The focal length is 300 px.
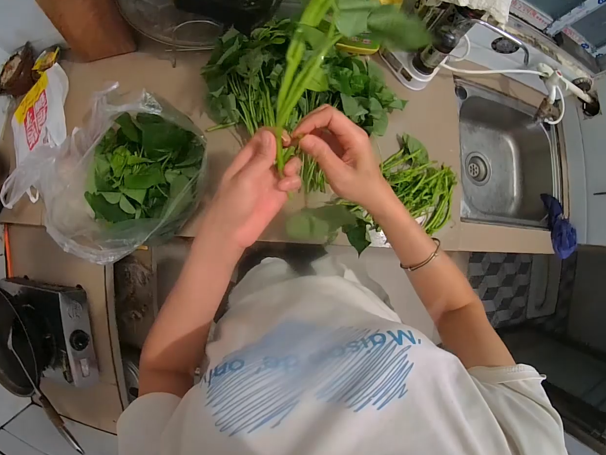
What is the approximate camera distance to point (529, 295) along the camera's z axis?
1.693 meters

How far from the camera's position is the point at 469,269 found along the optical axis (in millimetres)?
1484

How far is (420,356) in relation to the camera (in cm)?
21.4

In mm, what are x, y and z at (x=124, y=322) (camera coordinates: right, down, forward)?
(-676, 354, 951)

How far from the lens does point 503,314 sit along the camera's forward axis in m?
1.668

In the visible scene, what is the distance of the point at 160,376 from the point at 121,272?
34.17 inches

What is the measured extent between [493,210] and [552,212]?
0.669 feet

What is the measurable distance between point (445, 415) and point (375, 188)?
0.231 metres

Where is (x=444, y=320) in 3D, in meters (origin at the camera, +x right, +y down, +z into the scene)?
(0.193, 0.125, 0.362)

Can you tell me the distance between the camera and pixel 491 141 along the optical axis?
0.818 meters

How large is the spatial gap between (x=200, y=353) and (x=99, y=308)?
1.951 ft

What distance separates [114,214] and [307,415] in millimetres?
435

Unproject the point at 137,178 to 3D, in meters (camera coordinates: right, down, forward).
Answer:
(-0.277, -0.083, 0.445)

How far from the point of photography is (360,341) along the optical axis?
9.29 inches

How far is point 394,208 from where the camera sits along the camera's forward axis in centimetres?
32.9

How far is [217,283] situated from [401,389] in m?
0.209

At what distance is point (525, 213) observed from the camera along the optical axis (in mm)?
788

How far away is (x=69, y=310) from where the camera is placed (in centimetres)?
60.3
